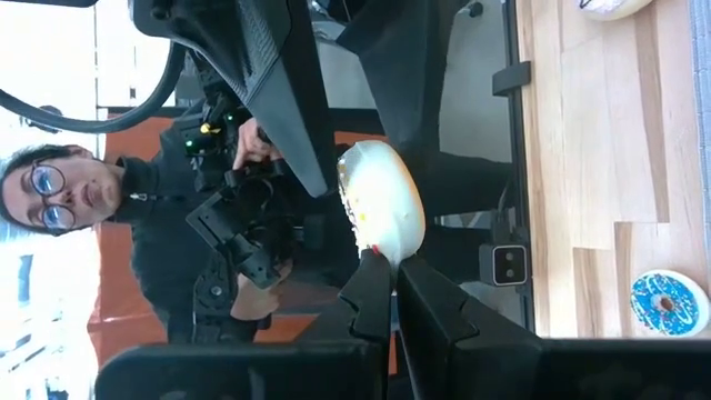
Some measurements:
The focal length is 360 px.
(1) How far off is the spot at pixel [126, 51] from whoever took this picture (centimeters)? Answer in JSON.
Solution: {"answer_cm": 263.3}
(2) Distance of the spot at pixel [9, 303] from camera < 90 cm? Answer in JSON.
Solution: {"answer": false}
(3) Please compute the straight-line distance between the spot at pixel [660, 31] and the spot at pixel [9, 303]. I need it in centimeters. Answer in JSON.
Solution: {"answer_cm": 321.5}
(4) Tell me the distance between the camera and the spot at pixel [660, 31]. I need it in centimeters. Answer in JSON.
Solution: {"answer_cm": 28.1}
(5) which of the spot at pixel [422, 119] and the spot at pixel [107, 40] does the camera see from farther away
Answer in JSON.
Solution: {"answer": "spot at pixel [107, 40]"}
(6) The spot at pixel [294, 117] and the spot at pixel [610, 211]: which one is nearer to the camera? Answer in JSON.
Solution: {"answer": "spot at pixel [294, 117]"}
